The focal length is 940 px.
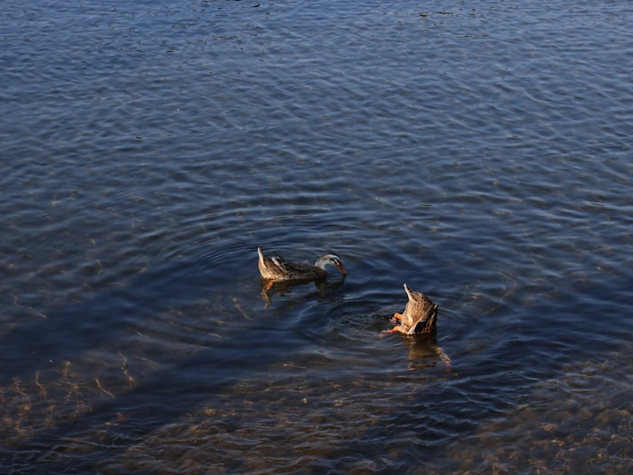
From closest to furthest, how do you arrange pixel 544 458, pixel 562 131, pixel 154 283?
pixel 544 458
pixel 154 283
pixel 562 131

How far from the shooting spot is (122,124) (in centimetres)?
2261

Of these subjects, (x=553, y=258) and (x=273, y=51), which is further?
(x=273, y=51)

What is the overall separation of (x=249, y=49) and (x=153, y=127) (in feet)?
19.4

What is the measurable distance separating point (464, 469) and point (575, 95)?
14.3 meters

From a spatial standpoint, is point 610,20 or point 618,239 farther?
point 610,20

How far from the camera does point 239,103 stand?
23.8 metres

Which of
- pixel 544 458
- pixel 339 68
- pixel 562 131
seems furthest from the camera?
pixel 339 68

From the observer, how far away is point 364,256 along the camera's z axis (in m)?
17.1

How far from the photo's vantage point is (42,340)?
14589 mm

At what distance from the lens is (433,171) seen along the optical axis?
20.0 m

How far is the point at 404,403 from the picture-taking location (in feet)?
42.3

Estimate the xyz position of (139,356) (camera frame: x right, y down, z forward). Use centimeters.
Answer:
(-264, 178, 1423)

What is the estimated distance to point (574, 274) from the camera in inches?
634

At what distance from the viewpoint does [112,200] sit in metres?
19.1

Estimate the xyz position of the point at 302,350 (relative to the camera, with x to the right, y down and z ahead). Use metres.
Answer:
(-0.21, 1.73, 14.33)

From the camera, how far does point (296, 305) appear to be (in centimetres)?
1578

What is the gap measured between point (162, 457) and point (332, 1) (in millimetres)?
22371

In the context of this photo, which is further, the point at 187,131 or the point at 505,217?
the point at 187,131

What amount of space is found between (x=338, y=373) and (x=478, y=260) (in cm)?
428

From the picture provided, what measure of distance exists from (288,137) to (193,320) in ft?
25.3

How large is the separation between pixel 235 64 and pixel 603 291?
45.9 ft

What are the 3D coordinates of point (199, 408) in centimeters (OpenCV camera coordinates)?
(-160, 233, 1292)
